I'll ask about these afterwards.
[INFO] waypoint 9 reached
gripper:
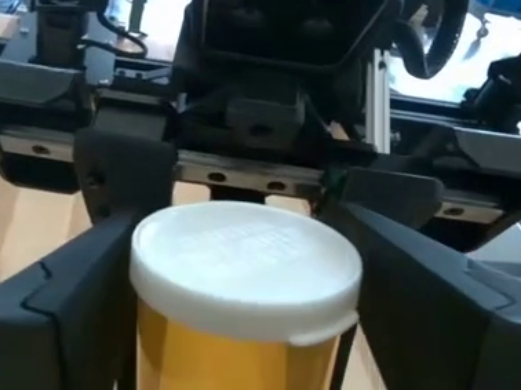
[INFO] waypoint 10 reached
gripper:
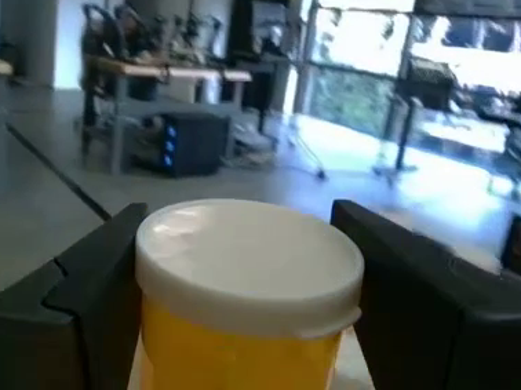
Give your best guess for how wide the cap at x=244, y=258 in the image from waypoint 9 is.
3.9 centimetres
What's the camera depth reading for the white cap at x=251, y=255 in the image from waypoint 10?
8.0 centimetres
